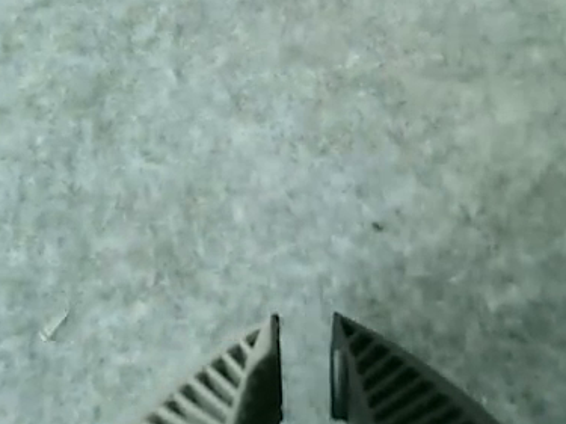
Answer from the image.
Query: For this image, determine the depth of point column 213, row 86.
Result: Around 8.0 in.
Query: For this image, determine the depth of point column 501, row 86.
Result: Around 7.2 in.
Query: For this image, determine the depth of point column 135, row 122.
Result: Around 8.0 in.
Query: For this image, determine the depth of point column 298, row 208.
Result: Around 7.2 in.
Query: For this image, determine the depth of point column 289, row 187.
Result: Around 7.3 in.
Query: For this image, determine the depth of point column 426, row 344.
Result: Around 6.4 in.
